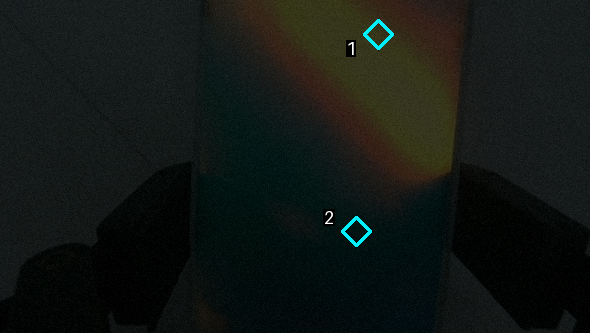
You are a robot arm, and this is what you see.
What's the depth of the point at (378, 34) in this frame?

The depth is 73 mm.

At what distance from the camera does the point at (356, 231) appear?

Roughly 79 mm.

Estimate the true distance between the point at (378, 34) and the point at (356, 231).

About 46 mm, straight-line.

